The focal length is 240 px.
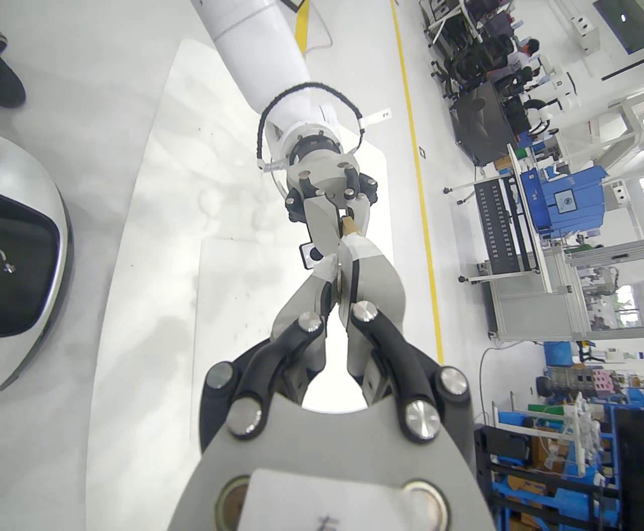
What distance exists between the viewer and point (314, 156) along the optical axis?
0.777 feet

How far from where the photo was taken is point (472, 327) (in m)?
2.610

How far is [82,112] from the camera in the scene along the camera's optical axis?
888 mm

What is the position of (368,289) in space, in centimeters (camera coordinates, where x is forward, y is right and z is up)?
(11.1, 2.1, -1.6)

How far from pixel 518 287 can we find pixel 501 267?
0.505m

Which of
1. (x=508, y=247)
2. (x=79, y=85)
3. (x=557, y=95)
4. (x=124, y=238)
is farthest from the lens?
(x=557, y=95)

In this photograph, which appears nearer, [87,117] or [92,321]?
[92,321]

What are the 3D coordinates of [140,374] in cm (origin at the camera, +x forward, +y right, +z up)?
(29.8, -24.3, -15.8)

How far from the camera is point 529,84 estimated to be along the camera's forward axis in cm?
331.4

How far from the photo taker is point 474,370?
2.428m

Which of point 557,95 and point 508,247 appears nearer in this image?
point 508,247

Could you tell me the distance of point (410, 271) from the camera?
209.8 cm

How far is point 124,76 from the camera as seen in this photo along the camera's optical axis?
100.8 cm

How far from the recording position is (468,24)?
392.4cm

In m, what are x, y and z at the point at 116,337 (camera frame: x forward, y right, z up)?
(0.296, -0.273, -0.108)

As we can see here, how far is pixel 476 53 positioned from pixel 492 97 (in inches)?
39.34

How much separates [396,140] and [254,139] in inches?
97.16

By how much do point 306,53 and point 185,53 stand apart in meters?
1.944

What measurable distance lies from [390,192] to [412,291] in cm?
91.7

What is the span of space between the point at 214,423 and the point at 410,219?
8.057ft

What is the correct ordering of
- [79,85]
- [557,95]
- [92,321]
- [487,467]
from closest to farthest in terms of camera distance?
[92,321]
[79,85]
[487,467]
[557,95]

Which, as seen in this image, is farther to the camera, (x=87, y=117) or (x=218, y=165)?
(x=87, y=117)

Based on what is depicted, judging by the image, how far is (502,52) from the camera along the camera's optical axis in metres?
3.507
